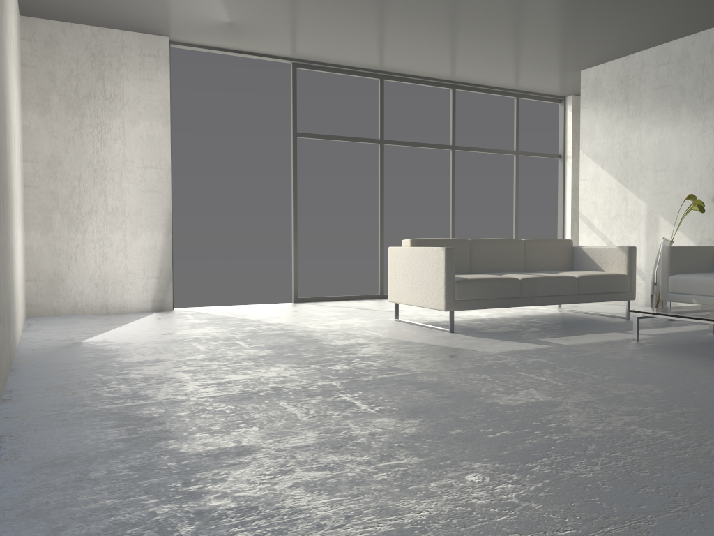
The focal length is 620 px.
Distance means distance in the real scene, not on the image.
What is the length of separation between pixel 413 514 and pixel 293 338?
8.83 feet

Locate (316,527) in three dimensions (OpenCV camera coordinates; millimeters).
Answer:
(-88, 561, 1336)

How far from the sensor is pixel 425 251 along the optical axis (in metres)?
4.43

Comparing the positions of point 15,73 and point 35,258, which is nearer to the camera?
point 15,73

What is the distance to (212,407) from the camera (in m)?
2.32

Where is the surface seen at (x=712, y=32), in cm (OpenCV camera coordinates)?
(311, -206, 541)

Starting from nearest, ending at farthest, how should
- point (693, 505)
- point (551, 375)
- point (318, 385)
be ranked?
1. point (693, 505)
2. point (318, 385)
3. point (551, 375)

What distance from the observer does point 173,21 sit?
17.2 ft

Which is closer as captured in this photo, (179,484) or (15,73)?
(179,484)

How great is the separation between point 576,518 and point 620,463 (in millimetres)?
426

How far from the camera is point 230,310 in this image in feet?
18.7

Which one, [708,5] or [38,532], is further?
[708,5]

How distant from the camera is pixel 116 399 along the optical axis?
2.45 m

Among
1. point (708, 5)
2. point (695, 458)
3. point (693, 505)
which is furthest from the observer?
point (708, 5)

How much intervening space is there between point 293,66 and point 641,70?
11.3 feet

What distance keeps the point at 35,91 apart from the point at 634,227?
5655mm

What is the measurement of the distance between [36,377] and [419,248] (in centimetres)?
262

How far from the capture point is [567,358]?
3.31m

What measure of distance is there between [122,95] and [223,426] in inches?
169

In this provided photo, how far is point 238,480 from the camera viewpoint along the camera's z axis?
161 cm

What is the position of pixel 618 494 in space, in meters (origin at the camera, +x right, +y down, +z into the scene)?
(0.64, 0.55, 1.51)

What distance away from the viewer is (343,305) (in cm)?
621

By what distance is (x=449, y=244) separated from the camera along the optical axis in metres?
4.93
